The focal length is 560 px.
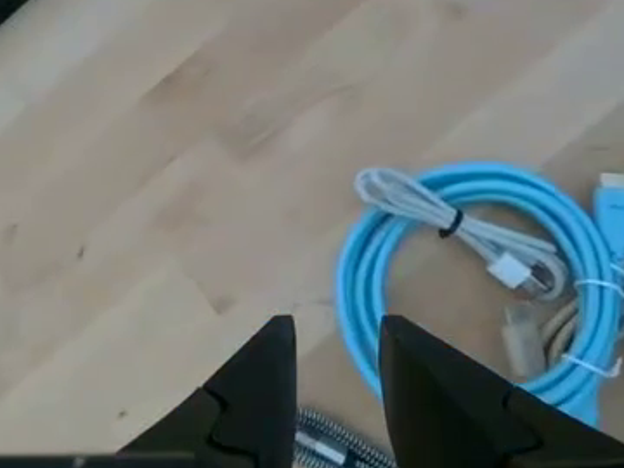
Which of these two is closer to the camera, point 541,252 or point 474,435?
point 474,435

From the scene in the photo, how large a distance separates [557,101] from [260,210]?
17.5 centimetres

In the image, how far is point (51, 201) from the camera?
35.1 centimetres

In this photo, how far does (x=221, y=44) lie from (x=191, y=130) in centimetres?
5.7

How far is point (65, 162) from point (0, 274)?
0.276 ft

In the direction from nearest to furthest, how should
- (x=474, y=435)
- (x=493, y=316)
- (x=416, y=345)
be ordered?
(x=474, y=435) < (x=416, y=345) < (x=493, y=316)

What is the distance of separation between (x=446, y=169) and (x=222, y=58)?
152 millimetres

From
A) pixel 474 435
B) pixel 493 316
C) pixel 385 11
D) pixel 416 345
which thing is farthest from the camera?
pixel 385 11

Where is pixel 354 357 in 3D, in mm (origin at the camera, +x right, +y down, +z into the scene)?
(21, 62, 282)

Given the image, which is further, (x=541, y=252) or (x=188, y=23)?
(x=188, y=23)

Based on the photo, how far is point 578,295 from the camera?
0.293 metres

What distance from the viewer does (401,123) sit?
323mm

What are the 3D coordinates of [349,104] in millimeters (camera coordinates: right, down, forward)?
(21, -75, 329)

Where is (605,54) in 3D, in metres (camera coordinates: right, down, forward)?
(0.158, -0.097, 0.311)

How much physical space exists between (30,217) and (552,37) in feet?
1.087

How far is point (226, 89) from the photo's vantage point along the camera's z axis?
1.120ft

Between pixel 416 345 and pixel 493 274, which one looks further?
pixel 493 274

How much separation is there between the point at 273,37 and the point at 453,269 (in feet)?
0.572

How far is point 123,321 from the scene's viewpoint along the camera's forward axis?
33.5 cm

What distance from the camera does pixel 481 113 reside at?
317 mm

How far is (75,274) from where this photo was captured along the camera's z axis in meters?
0.343

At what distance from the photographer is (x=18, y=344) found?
0.344 m

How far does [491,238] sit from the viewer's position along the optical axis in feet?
0.943
